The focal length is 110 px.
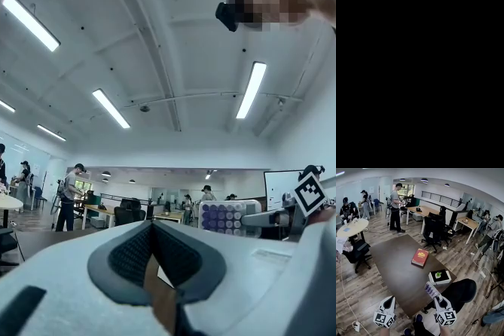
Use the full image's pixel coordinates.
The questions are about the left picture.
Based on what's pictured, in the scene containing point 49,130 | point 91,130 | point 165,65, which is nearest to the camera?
point 165,65

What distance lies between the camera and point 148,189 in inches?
198.83

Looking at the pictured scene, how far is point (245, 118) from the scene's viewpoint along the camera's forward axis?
9.083 feet

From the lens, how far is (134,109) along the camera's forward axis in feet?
9.809

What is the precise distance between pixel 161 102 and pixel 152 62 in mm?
1214

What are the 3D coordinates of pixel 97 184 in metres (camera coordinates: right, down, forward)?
(-3.859, 0.926, 5.488)

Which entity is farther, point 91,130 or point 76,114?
point 91,130

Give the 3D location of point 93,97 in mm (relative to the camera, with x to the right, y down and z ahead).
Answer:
(-2036, -2035, 2472)

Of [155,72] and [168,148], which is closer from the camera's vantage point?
[155,72]

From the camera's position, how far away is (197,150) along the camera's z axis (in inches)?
130.92

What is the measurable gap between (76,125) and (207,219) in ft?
18.009

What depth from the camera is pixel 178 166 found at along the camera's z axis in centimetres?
331.8

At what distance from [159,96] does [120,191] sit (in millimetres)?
4581

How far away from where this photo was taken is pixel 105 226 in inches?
119.55

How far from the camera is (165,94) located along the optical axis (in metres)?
2.321

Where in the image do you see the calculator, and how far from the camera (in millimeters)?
[230,218], 243 millimeters

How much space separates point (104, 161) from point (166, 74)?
3.552 m

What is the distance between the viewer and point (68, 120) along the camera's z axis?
10.676ft
